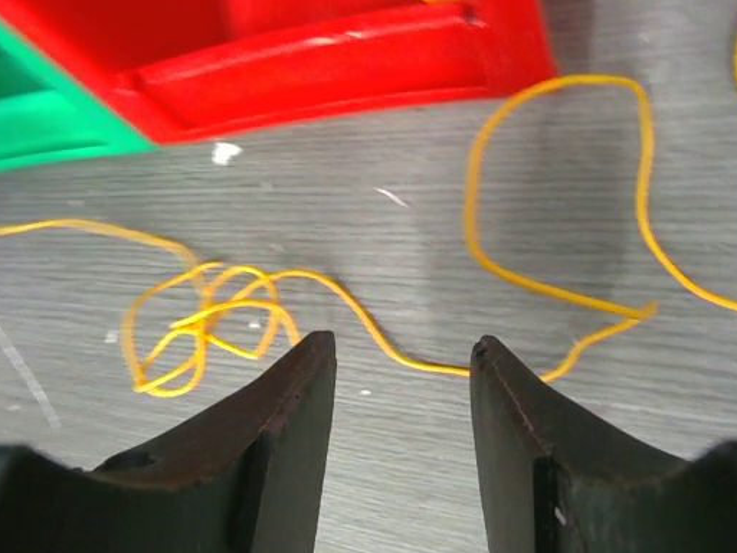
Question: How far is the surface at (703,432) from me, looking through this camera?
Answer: The depth is 0.168 m.

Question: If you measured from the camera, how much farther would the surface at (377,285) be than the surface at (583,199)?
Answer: 0.038 m.

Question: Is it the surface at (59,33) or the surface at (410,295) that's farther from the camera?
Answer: It's the surface at (410,295).

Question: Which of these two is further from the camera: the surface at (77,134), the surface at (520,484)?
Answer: My answer is the surface at (77,134).

